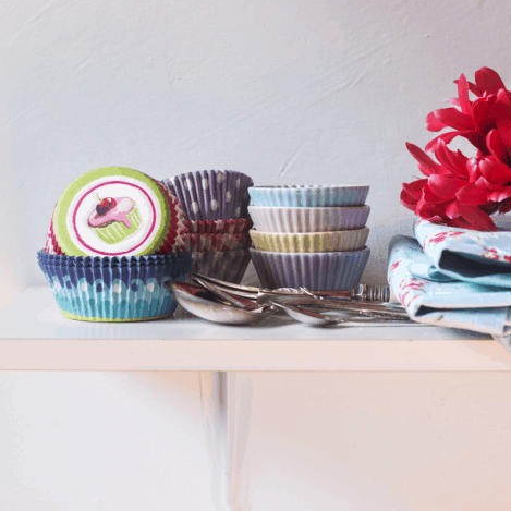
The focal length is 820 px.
**Estimate how far from the lens the round paper disc with cupcake illustration seen at (112,215) is. In cm, please. Number only.**
44.7

**How far away does the pale blue striped liner seen at (308,195) sit from the point where this was shot? In cm, please. Number only.**
47.5

**I want the one farther from the camera, point (206,388) or the blue cupcake liner seen at (114,286).**
point (206,388)

